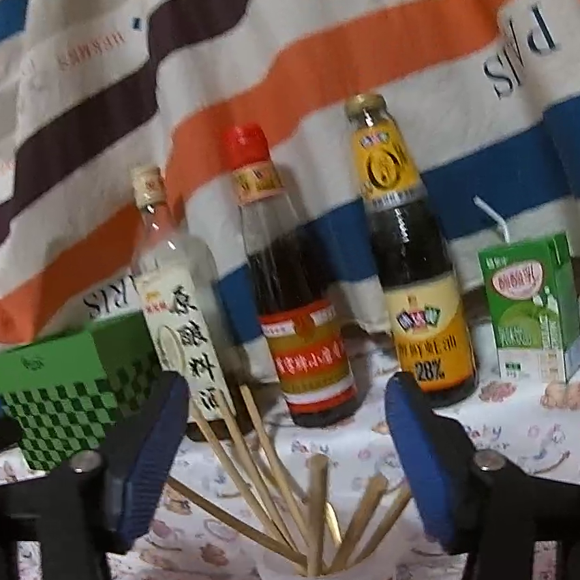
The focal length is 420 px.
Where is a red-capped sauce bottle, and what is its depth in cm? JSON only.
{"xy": [288, 273], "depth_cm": 33.0}
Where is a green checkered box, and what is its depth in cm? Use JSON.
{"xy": [72, 384], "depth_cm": 32.0}
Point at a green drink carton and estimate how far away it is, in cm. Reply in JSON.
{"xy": [527, 276], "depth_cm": 26.7}
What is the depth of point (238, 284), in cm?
36.6
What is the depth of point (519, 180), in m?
0.303
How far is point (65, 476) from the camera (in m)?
0.071
